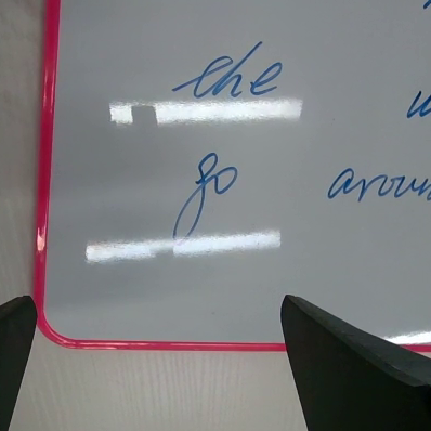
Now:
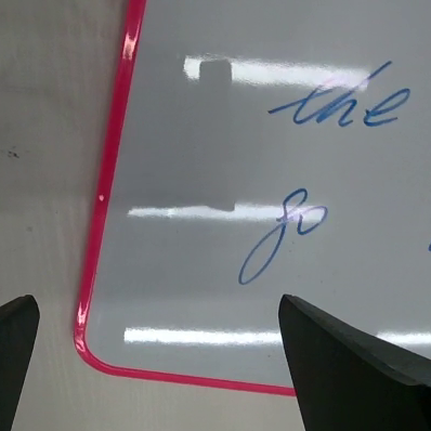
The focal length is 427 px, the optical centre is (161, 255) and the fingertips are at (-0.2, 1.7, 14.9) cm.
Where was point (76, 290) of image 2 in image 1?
[31, 269]
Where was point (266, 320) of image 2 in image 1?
[206, 276]
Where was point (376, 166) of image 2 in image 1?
[268, 128]
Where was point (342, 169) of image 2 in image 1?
[242, 133]
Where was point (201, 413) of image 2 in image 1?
[165, 379]
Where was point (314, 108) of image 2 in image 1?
[209, 84]
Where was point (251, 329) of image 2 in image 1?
[195, 289]
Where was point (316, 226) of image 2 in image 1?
[230, 185]
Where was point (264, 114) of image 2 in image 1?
[169, 92]
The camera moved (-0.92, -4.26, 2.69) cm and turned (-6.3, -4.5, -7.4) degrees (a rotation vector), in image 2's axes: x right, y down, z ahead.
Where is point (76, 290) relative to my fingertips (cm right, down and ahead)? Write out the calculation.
Match in image 1: (31, 269)
Lens distortion: small
Corrected for the turn = (31, 269) rotated by (6.3, 4.5, 7.4) degrees = (69, 208)
Disparity in y = 208 - 290 = -82 px
Pixels from centre = 208 - 255 = -47 px
Depth = (focal length * move down - pixels from centre * move ahead) / disparity = (427 * (-4.26) - (-47) * 2.69) / (-82) = (-1819.02 - (-126.43)) / (-82) = -1692.59 / (-82) = 20.6 cm
Right of the camera = (x - centre x) * depth / focal length = (76 - 161) * 20.6 / 427 = -4.1 cm
Down from the camera = (y - centre y) * depth / focal length = (290 - 255) * 20.6 / 427 = 1.7 cm
From the fingertips = (right, down, depth) - fingertips = (-4.1, 1.7, 20.6) - (-0.2, 1.7, 14.9) = (-3.9, 0.0, 5.7) cm
Is that point where the fingertips would close? no
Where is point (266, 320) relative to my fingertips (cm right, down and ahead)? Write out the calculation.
Match in image 1: (206, 276)
Lens distortion: small
Corrected for the turn = (206, 276) rotated by (6.3, 4.5, 7.4) degrees = (240, 237)
Disparity in y = 237 - 320 = -83 px
Pixels from centre = 237 - 255 = -18 px
Depth = (focal length * move down - pixels from centre * move ahead) / disparity = (427 * (-4.26) - (-18) * 2.69) / (-83) = (-1819.02 - (-48.42)) / (-83) = -1770.6 / (-83) = 21.3 cm
Right of the camera = (x - centre x) * depth / focal length = (266 - 161) * 21.3 / 427 = 5.2 cm
Down from the camera = (y - centre y) * depth / focal length = (320 - 255) * 21.3 / 427 = 3.2 cm
From the fingertips = (right, down, depth) - fingertips = (5.2, 3.2, 21.3) - (-0.2, 1.7, 14.9) = (5.4, 1.5, 6.4) cm
Is that point where the fingertips would close? no
